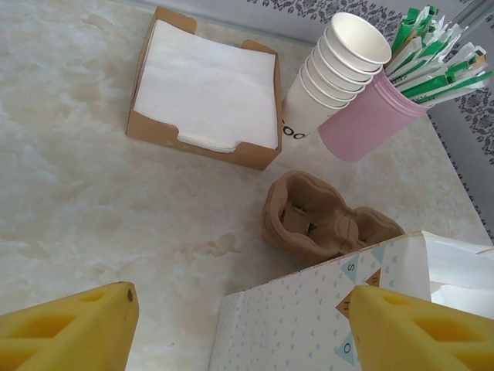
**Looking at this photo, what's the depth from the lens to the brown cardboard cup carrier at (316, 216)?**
roughly 42 cm

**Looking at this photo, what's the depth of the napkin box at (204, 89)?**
roughly 43 cm

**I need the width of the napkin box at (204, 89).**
roughly 21 cm

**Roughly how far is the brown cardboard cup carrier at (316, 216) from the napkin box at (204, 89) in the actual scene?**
roughly 24 cm

